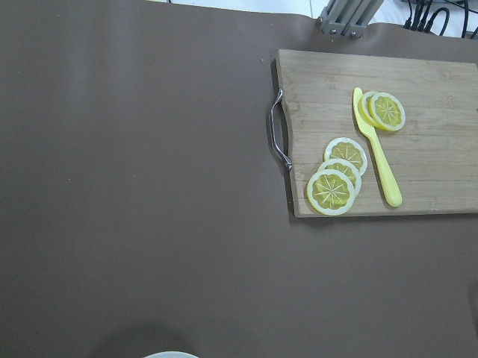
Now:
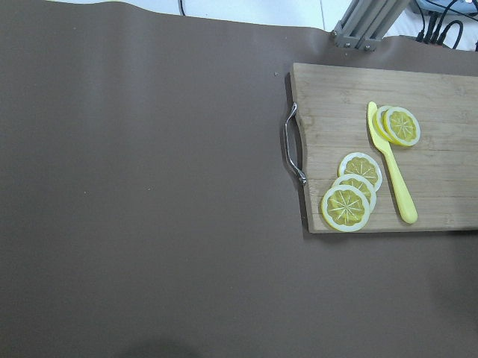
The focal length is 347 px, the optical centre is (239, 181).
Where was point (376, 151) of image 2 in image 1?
[361, 136]
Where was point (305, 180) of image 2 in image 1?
[290, 165]
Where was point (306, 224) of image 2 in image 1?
[292, 209]
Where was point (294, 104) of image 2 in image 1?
[280, 90]
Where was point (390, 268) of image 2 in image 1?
[375, 251]
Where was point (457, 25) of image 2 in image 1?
[444, 13]
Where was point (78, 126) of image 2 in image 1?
[62, 113]
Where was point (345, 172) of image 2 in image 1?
[330, 157]
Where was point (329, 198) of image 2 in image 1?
[315, 183]
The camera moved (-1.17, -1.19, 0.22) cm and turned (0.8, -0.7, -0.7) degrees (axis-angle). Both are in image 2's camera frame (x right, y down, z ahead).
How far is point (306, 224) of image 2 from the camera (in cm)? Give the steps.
Match in image 1: (292, 209)
Lens distortion: small
Without the rotation = (292, 209) rotated by (-0.8, 0.7, 0.7) degrees = (296, 215)
Shift in x = 296 - 306 = -10 px
Pixels from centre = 296 - 239 = 57 px
Depth = (focal length × move right - pixels from centre × move ahead) / shift = (347 × (-1.17) - 57 × 0.22) / (-10) = (-405.99 - 12.54) / (-10) = -418.53 / (-10) = 41.9 cm
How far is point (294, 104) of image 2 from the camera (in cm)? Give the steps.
Match in image 1: (280, 90)
Lens distortion: small
Without the rotation = (280, 90) rotated by (-0.8, 0.7, 0.7) degrees = (285, 96)
Shift in x = 285 - 294 = -9 px, too small to triangulate
Estimated depth ≈ 46.7 cm
